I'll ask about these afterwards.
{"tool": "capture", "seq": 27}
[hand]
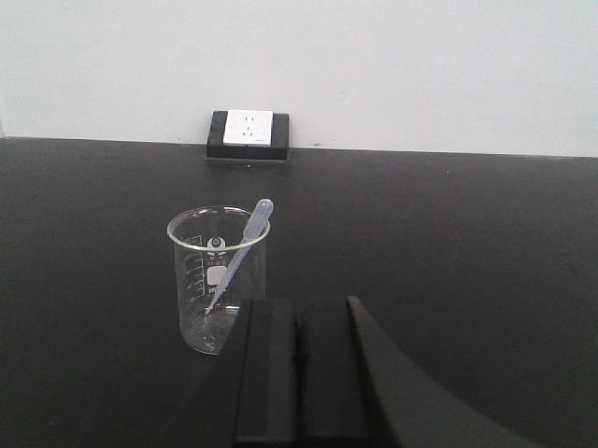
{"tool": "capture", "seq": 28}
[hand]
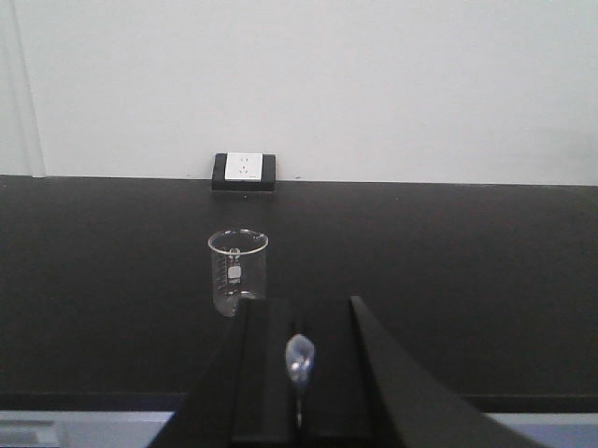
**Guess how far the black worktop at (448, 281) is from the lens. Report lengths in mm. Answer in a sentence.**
The camera is 672 millimetres from the black worktop at (448, 281).

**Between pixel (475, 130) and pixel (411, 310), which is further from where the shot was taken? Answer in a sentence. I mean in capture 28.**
Pixel (475, 130) is further.

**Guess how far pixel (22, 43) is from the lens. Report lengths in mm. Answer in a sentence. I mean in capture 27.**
I'd say 830 millimetres.

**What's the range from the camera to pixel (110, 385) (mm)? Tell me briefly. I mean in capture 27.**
Roughly 311 millimetres from the viewpoint.

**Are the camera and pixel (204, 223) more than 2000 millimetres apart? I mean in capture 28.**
no

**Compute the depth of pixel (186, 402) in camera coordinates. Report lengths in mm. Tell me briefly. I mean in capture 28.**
Estimated at 80 millimetres.

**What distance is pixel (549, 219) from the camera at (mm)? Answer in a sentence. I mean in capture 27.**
I'd say 606 millimetres.

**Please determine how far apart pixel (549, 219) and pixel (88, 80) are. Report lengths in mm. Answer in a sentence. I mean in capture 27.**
That's roughly 798 millimetres.

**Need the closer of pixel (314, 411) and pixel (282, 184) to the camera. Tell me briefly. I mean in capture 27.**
Pixel (314, 411), it seems.

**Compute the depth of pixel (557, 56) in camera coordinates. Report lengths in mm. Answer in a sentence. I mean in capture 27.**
That's 818 millimetres.

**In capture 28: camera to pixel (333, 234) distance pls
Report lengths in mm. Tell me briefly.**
Depth: 821 millimetres.

